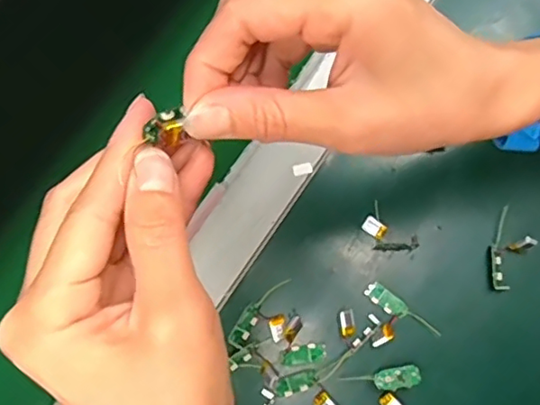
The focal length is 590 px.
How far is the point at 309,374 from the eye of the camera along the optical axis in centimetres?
36.4

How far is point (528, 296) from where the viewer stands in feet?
1.20

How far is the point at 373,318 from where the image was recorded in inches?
14.44

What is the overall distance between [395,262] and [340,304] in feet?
0.15

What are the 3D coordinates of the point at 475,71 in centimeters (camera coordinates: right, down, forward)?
(7.5, -4.7, 20.6)

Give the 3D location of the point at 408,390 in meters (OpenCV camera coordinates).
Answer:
(0.086, 0.115, 0.359)

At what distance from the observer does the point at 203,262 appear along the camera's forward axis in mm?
380

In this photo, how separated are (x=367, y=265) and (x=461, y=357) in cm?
8.0

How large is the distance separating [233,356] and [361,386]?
81mm

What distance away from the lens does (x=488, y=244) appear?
371mm

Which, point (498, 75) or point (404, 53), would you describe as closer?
point (404, 53)

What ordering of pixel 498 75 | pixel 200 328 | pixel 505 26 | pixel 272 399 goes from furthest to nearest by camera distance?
pixel 505 26 → pixel 272 399 → pixel 498 75 → pixel 200 328

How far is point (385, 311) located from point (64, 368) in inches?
8.99

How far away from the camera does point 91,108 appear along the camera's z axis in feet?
1.72

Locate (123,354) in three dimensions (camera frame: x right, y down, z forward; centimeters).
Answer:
(-4.4, 4.7, 18.6)

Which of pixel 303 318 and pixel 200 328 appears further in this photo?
pixel 303 318

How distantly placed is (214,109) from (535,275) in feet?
0.86

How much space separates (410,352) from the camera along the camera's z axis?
36.3cm

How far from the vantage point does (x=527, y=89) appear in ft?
0.73

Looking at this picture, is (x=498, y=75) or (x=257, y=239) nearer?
(x=498, y=75)

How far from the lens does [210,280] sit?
14.90 inches

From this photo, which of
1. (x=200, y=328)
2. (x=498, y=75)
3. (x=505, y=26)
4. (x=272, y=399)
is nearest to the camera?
(x=200, y=328)
